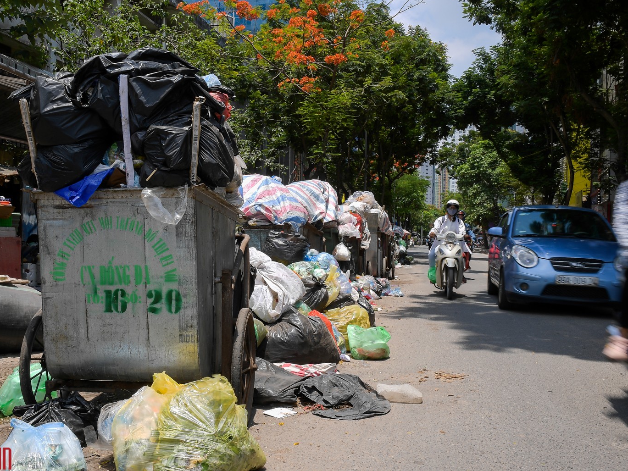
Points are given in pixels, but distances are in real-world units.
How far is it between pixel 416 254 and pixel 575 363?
118 feet

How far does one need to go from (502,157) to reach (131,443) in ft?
87.2

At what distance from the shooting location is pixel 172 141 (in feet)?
10.5

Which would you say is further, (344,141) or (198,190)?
(344,141)

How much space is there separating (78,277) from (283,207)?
6015 millimetres

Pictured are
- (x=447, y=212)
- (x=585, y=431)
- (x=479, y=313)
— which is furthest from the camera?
(x=447, y=212)

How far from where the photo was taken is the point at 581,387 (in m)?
5.06

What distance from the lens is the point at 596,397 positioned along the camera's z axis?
475 centimetres

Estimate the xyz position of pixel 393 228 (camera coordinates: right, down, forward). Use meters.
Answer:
(2.74, -0.24, 20.08)

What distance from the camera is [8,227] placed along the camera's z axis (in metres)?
8.46

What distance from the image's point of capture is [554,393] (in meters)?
4.87

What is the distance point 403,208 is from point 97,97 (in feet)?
184

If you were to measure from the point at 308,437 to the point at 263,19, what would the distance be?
21479 millimetres

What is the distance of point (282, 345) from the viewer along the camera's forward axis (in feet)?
17.8

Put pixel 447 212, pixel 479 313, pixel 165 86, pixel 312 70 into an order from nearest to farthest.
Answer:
pixel 165 86 < pixel 479 313 < pixel 447 212 < pixel 312 70

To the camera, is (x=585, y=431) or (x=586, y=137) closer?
(x=585, y=431)

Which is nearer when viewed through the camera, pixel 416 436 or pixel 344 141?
pixel 416 436

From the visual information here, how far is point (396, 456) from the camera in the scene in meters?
3.49

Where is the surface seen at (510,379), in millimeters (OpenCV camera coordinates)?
(1780, 1310, 5344)

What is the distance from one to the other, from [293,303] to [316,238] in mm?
4689

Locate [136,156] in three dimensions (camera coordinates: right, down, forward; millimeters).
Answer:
(-1089, -483, 3417)

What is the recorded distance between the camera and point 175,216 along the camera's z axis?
3259 mm

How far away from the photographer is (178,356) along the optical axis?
335 centimetres
